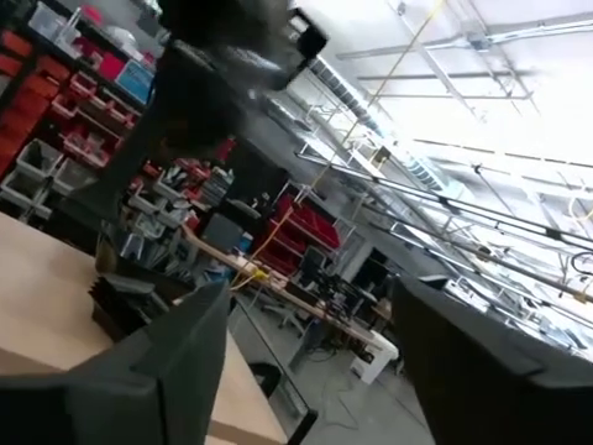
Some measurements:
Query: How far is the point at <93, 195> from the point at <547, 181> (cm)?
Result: roughly 429.5 cm
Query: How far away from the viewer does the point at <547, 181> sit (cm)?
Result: Approximately 391.0 cm.
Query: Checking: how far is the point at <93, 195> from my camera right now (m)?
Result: It's roughly 0.545 m from the lens.
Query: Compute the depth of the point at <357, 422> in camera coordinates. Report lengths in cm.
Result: It's roughly 311.4 cm from the lens.
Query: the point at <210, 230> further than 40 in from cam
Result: Yep.
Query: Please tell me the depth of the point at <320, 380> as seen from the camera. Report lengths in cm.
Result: Looks like 344.2 cm.
